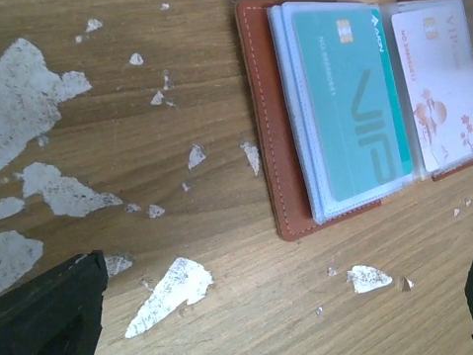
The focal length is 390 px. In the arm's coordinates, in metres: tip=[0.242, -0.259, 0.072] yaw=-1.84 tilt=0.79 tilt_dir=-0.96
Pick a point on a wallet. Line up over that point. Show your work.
Wallet: pixel (295, 221)
Spot straight below the gripper: (197, 248)
Gap right in the image ≈ 0.043 m
Gap up in the image ≈ 0.008 m
Image right, in the arm's axes = (cos(yaw), sin(yaw)) = (cos(-1.84), sin(-1.84)) = (-0.266, -0.964)
Image up, in the arm's axes = (-sin(yaw), cos(yaw)) = (0.964, -0.266)
Move = gap right · image right + gap up · image up = 0.043 · (-0.266, -0.964) + 0.008 · (0.964, -0.266) = (-0.004, -0.044) m
Goal = tip + move = (0.242, -0.259) + (-0.004, -0.044) = (0.238, -0.303) m
Length of the move = √((-0.004)² + (-0.044)²) = 0.044 m
Already lined up (within 0.02 m)? 0.044 ≥ 0.02, so no
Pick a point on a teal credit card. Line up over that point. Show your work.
Teal credit card: pixel (350, 81)
Spot straight below the gripper: (197, 248)
Gap right in the image ≈ 0.069 m
Gap up in the image ≈ 0.071 m
Image right, in the arm's axes = (cos(yaw), sin(yaw)) = (cos(-1.84), sin(-1.84)) = (-0.266, -0.964)
Image up, in the arm's axes = (-sin(yaw), cos(yaw)) = (0.964, -0.266)
Move = gap right · image right + gap up · image up = 0.069 · (-0.266, -0.964) + 0.071 · (0.964, -0.266) = (0.050, -0.085) m
Goal = tip + move = (0.242, -0.259) + (0.050, -0.085) = (0.292, -0.344) m
Length of the move = √(0.050² + (-0.085)²) = 0.099 m
Already lined up (within 0.02 m)? 0.099 ≥ 0.02, so no
